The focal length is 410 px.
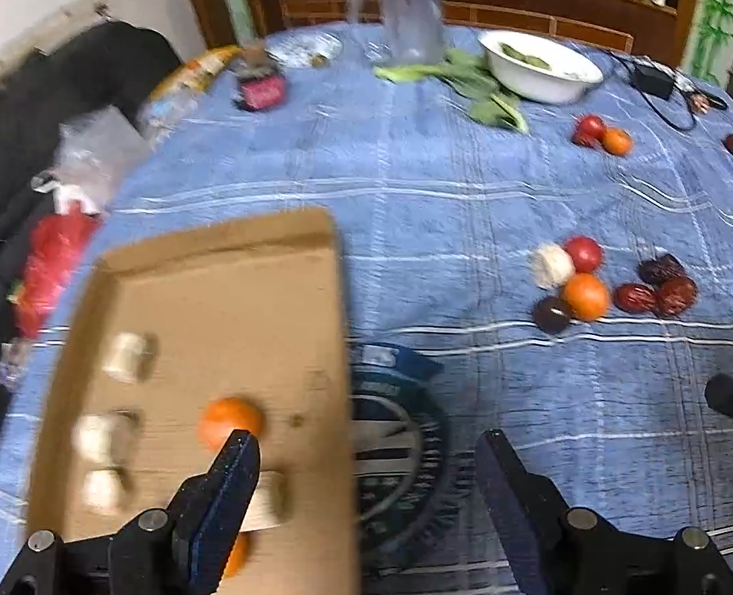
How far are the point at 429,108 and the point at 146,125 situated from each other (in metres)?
0.822

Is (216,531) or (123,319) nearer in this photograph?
(216,531)

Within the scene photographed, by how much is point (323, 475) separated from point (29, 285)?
0.676 metres

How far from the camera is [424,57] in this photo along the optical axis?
46.4 cm

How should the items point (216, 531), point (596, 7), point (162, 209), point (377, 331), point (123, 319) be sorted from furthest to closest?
point (596, 7) > point (162, 209) > point (123, 319) > point (377, 331) > point (216, 531)

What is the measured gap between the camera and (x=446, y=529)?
189 millimetres

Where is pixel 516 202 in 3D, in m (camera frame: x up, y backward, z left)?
(0.082, -0.325, -0.125)

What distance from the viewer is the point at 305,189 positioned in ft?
1.171

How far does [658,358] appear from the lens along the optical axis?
0.759 feet

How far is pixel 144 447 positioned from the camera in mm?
223

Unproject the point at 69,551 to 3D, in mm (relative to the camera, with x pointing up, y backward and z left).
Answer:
(-52, -58, 64)

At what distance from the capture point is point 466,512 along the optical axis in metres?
0.193

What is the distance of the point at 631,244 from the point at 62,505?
0.472 metres

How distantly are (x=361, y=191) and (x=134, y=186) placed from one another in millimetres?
261

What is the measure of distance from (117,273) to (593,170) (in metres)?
0.450

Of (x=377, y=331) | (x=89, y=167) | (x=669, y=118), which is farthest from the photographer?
(x=89, y=167)

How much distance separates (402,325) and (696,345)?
0.224 metres

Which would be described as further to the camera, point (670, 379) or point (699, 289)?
point (699, 289)

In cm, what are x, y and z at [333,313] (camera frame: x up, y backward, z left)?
(-1.1, -27.5, 2.2)

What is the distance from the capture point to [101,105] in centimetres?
91.0

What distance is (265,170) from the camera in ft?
1.242

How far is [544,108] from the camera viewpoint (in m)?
0.415

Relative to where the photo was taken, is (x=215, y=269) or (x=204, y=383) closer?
(x=204, y=383)
